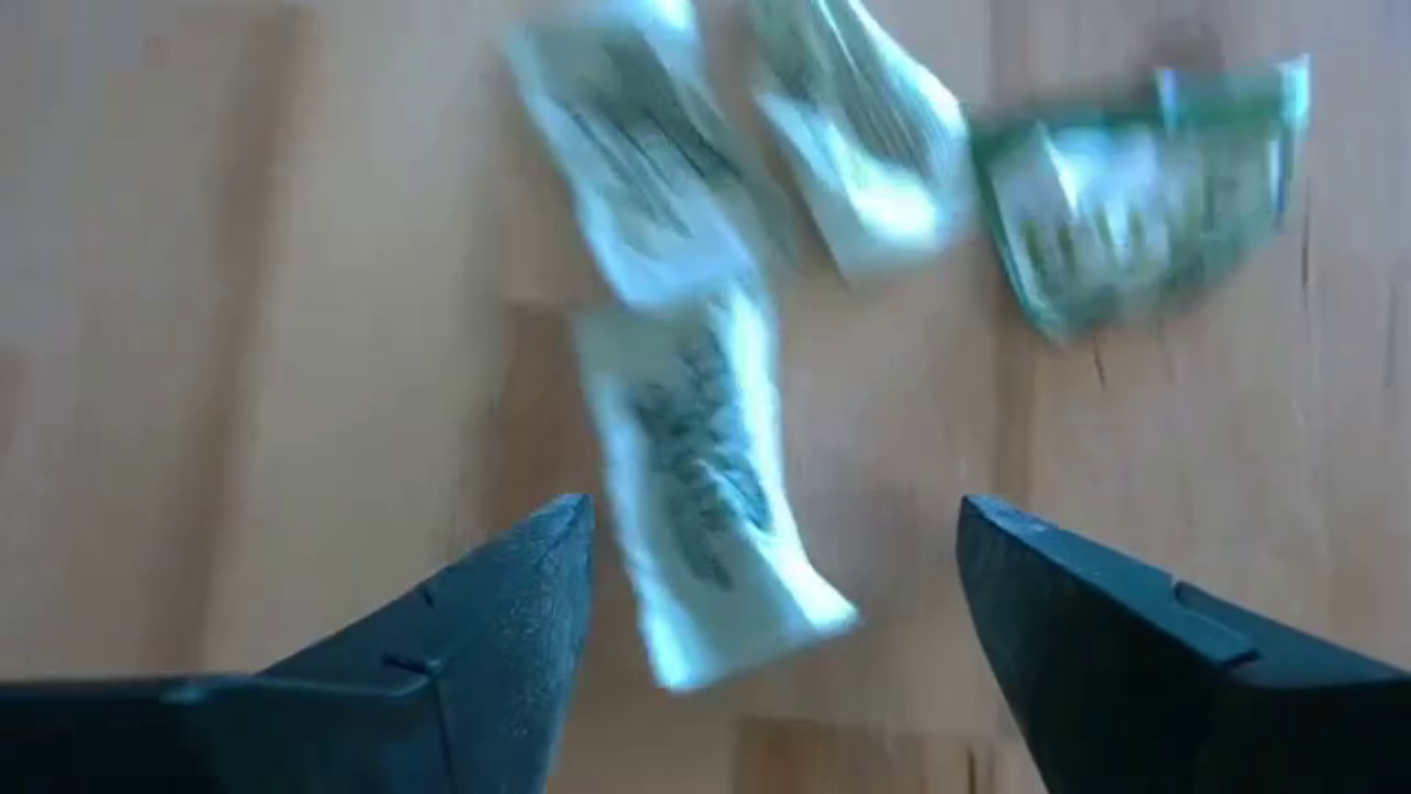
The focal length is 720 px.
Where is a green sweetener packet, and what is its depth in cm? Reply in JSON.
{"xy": [1134, 186], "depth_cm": 11.7}
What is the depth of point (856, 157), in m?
0.122
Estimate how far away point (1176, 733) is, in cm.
6.3
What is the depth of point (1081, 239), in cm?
11.6
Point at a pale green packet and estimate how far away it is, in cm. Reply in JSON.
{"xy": [865, 117], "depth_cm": 12.3}
